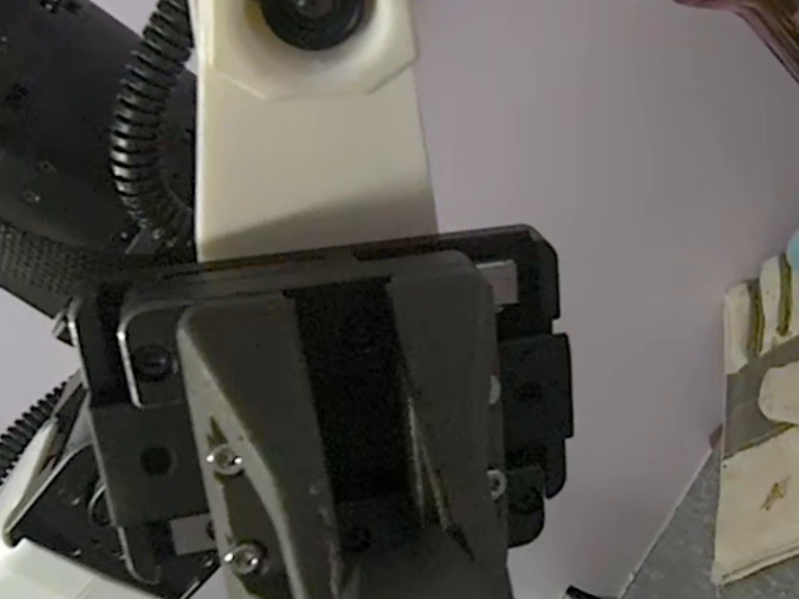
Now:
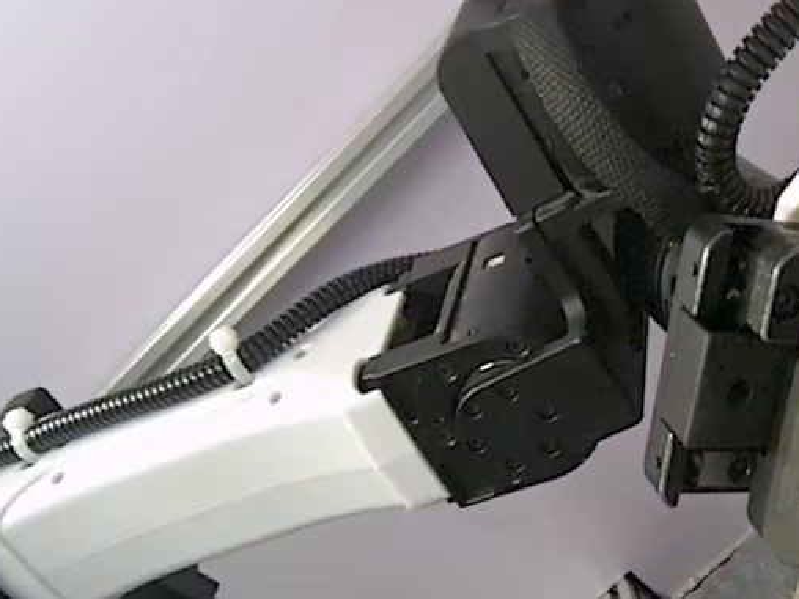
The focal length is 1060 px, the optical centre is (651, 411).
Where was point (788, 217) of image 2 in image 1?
moved
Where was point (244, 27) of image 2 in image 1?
hidden
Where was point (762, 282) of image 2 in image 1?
moved
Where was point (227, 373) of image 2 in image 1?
moved
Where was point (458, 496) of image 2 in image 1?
moved
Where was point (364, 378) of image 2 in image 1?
moved
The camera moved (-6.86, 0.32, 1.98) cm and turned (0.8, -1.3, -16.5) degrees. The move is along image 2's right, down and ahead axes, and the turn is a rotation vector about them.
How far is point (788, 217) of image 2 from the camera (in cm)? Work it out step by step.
In image 1: it moved, so can't triangulate
Depth by eye: about 24.0 cm
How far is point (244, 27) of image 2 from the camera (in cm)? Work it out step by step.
In image 1: hidden, so can't triangulate
Depth by eye: about 62.7 cm
